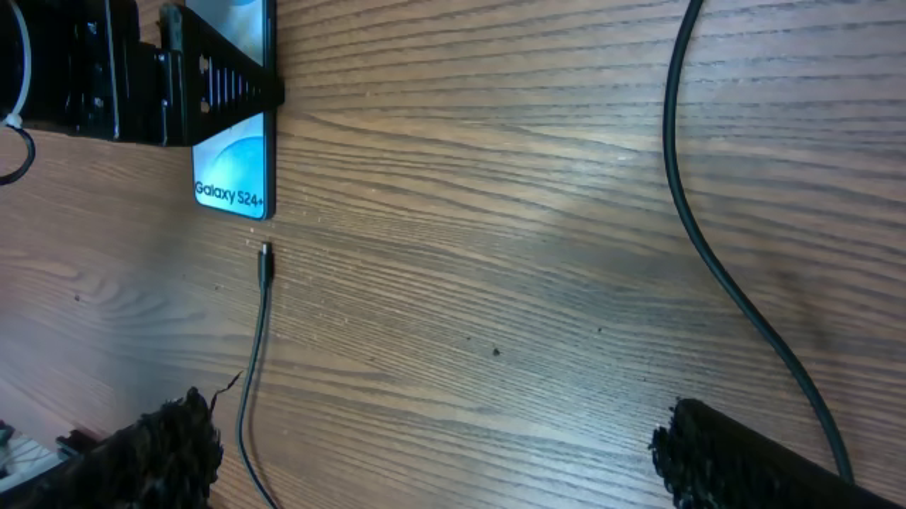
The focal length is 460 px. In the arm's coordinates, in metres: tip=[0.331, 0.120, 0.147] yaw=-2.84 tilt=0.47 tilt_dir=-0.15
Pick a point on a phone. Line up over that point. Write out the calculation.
Phone: pixel (232, 156)
Where the gripper would land: (577, 258)
Gap right in the picture ≈ -0.232 m
Gap up in the picture ≈ 0.047 m
Picture right, in the arm's axes = (cos(yaw), sin(yaw)) = (cos(-2.84), sin(-2.84)) = (-0.955, -0.297)
Picture up, in the arm's axes = (-sin(yaw), cos(yaw)) = (0.297, -0.955)
Move = gap right * picture right + gap up * picture up = -0.232 * (-0.955, -0.297) + 0.047 * (0.297, -0.955) = (0.236, 0.024) m
Target = tip + move = (0.331, 0.120) + (0.236, 0.024) = (0.567, 0.144) m
Length of the move = sqrt(0.236^2 + 0.024^2) = 0.237 m
Lined up to begin with (within 0.02 m)? 0.237 >= 0.02, so no
